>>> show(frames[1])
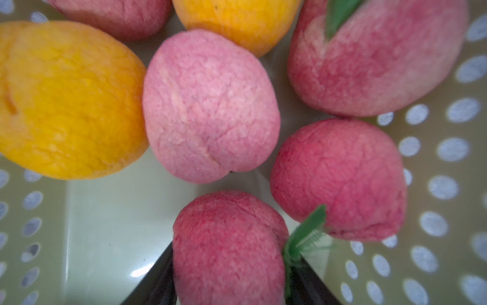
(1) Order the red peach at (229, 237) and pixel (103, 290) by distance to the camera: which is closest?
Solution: The red peach at (229, 237), by the look of it.
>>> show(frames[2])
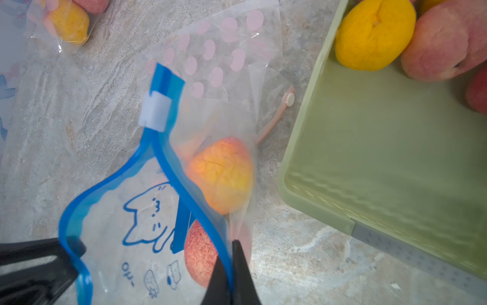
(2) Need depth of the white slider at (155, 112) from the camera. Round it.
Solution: I'd say 3 inches.
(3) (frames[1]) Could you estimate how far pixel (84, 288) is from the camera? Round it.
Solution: Roughly 5 inches.
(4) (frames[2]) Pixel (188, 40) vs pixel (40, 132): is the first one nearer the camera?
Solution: yes
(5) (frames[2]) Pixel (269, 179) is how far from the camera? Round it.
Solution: Roughly 9 inches from the viewpoint.
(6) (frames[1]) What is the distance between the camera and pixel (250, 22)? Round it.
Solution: About 3 inches from the camera.
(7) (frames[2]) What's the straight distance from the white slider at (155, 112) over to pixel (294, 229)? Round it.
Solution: They're about 8 inches apart.
